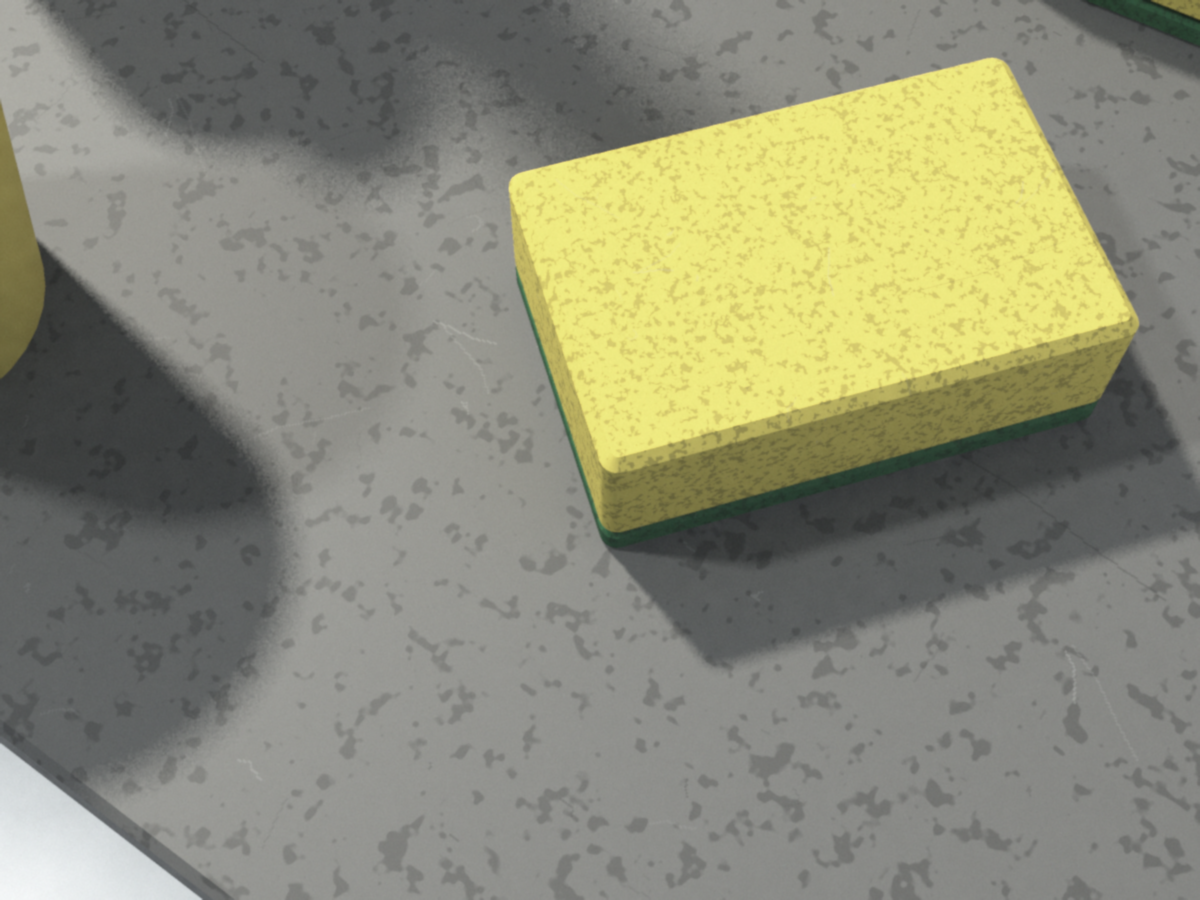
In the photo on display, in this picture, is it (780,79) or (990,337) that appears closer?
(990,337)

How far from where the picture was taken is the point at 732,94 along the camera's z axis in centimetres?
35.7

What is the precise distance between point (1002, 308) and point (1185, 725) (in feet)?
0.26

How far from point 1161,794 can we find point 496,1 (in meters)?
0.21

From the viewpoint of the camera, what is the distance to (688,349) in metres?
0.29

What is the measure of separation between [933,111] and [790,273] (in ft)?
0.15

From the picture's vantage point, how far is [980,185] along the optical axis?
30.6 cm

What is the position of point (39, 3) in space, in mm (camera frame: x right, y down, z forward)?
(-121, -96, 368)

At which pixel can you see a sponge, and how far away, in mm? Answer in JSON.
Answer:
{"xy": [813, 298], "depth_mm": 295}

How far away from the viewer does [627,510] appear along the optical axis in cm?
29.6

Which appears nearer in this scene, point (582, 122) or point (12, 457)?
point (12, 457)

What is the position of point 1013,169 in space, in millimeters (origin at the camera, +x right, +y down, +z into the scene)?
(74, -50, 307)

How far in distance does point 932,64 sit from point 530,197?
0.11 meters

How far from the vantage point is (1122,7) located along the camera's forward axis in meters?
0.36

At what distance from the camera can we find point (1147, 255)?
13.35 inches

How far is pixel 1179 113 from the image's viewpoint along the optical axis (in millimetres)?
355

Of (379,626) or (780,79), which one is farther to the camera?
(780,79)

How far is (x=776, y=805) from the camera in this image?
0.29 m
